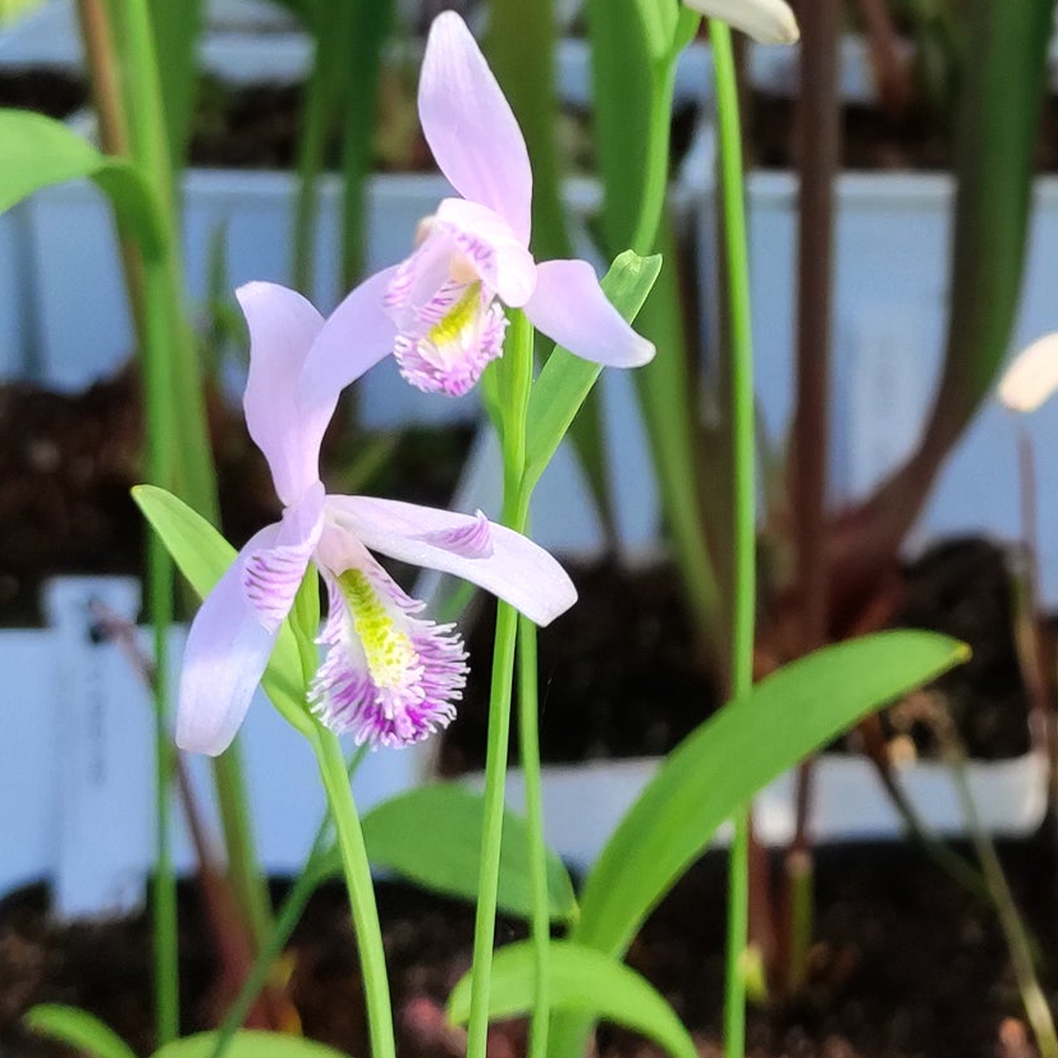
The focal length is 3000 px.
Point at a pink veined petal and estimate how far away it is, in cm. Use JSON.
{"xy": [241, 631], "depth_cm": 30.9}
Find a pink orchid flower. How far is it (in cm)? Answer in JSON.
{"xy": [343, 543], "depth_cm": 31.7}
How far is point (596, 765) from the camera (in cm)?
67.1
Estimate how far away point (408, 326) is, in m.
0.306
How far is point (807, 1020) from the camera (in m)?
0.615
